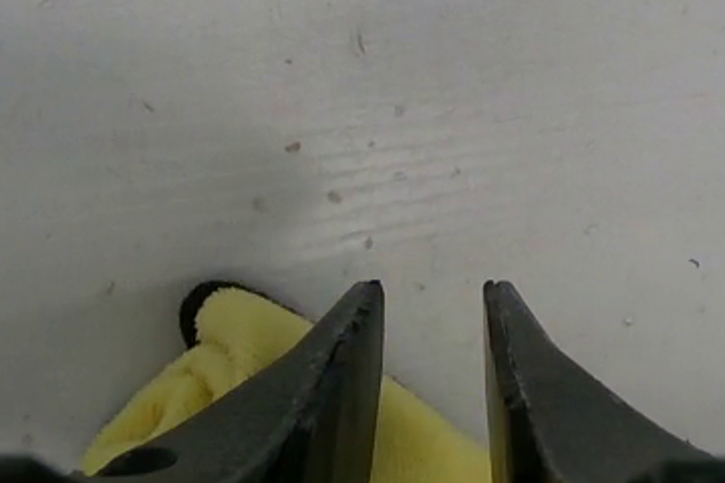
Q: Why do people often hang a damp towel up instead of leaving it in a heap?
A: Hanging it lets air reach more of the fabric, so it dries faster and is less likely to smell musty.
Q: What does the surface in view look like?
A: It is a pale, whitish-grey surface with small specks and bits of debris scattered on it.
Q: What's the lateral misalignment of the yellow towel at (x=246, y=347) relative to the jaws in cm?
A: left 4.1 centimeters
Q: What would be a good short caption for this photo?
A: Gripper above a yellow cloth
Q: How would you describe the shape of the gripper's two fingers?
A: Tapered, narrowing toward the tips
